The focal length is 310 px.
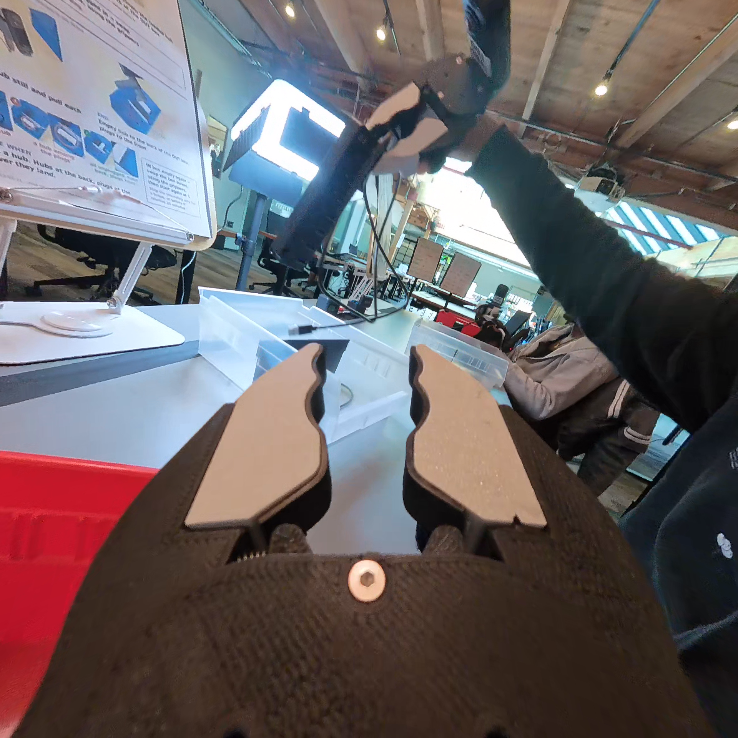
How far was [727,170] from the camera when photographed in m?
3.62

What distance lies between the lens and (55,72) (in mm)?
313

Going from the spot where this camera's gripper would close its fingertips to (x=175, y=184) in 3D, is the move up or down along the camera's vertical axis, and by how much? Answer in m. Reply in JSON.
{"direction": "up", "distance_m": 0.252}

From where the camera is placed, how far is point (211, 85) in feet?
14.80

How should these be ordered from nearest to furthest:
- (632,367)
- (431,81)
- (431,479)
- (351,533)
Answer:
(431,479), (351,533), (431,81), (632,367)

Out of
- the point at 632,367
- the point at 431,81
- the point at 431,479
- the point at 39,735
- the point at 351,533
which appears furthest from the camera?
the point at 632,367

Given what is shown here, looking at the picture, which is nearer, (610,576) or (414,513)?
(610,576)

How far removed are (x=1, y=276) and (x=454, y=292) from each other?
276.5 cm

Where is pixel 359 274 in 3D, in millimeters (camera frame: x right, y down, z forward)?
(-119, -1248, 4094)

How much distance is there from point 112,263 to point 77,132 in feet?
6.87

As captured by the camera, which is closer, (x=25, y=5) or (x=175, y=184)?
(x=25, y=5)

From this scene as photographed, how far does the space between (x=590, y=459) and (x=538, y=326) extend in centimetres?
245.7

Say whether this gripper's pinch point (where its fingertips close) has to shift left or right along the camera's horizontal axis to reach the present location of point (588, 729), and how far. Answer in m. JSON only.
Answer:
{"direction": "right", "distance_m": 0.026}

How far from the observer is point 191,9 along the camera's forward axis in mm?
3867

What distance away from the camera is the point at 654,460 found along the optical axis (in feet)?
9.85

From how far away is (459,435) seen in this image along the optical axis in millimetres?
82

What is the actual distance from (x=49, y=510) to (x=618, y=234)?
1.915ft

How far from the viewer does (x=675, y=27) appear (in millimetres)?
2510

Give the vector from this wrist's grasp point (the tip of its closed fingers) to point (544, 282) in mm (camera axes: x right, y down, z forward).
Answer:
(255, -117, 305)

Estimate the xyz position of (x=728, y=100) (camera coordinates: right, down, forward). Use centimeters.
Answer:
(337.4, -251.3, 290.2)

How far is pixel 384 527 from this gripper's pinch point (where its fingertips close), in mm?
228

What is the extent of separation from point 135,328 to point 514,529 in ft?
1.90

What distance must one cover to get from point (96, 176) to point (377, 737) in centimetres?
51.5

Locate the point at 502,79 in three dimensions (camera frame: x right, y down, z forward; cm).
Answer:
(14.5, -31.5, 33.8)

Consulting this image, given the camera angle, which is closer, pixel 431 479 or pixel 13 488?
pixel 431 479

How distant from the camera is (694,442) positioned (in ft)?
1.06

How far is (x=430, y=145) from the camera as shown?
34.3 centimetres
